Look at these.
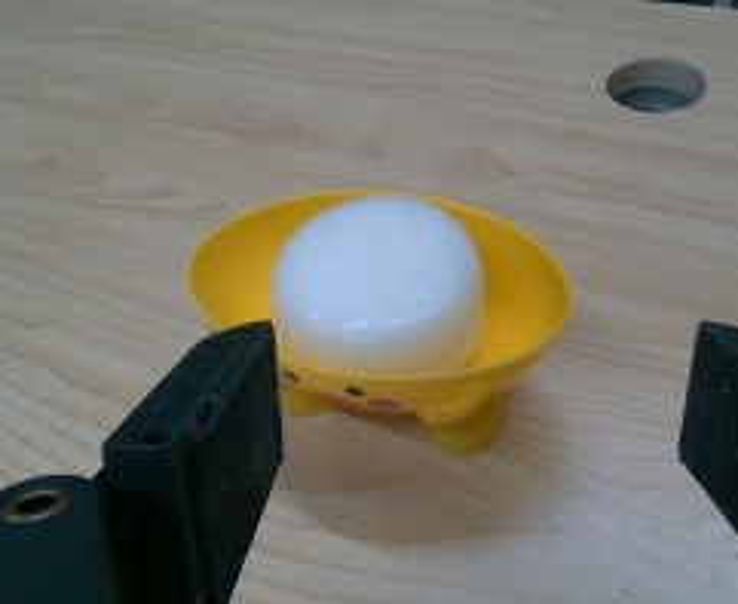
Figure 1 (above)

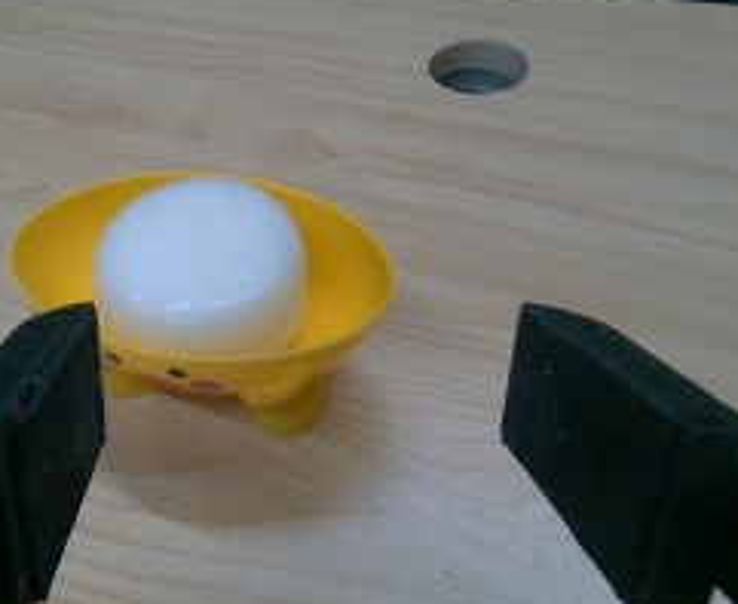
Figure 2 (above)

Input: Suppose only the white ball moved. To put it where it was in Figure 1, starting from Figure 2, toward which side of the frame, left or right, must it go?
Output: right
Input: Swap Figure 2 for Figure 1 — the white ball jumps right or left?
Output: right
